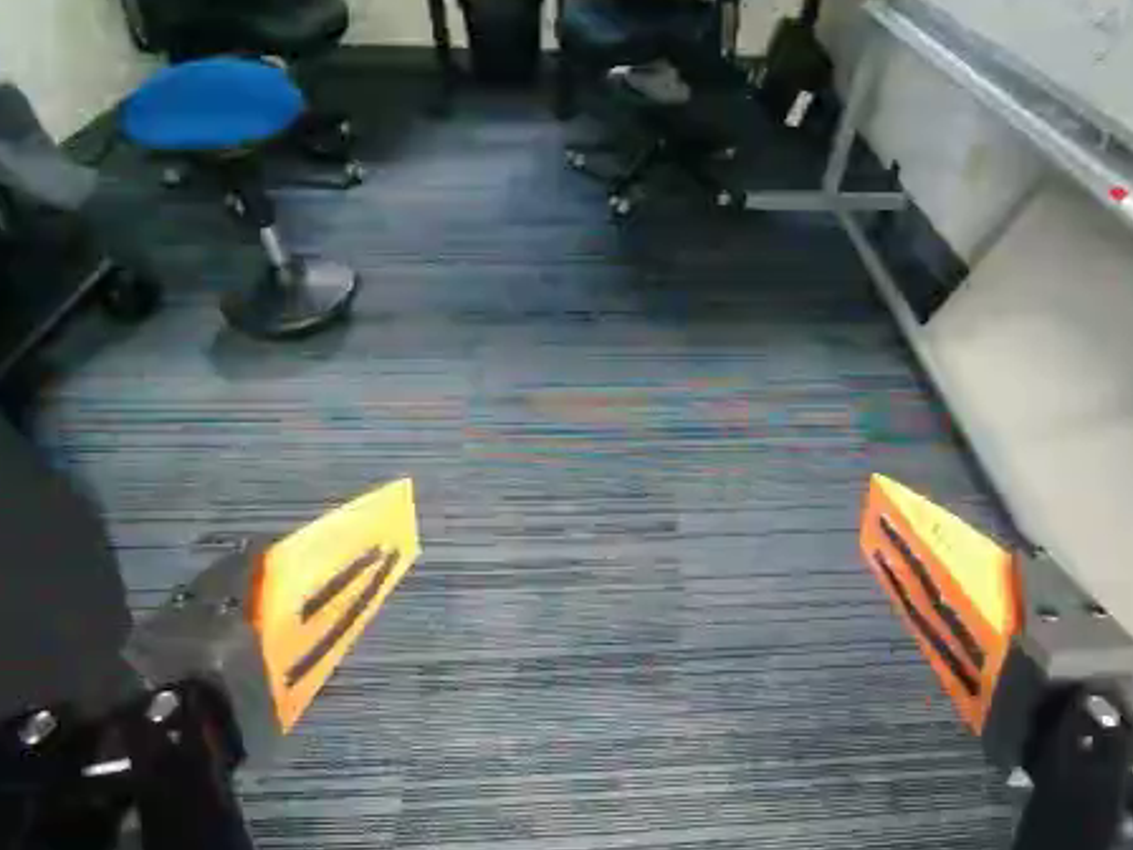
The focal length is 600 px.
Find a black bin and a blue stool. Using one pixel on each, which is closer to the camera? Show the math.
Black bin: at (496, 3), depth: about 251.5 cm
Blue stool: at (216, 110), depth: about 114.8 cm
Depths: 114.8 < 251.5
Closer: blue stool
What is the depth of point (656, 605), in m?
1.05
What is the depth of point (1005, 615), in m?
0.12
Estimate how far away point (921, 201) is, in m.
1.90
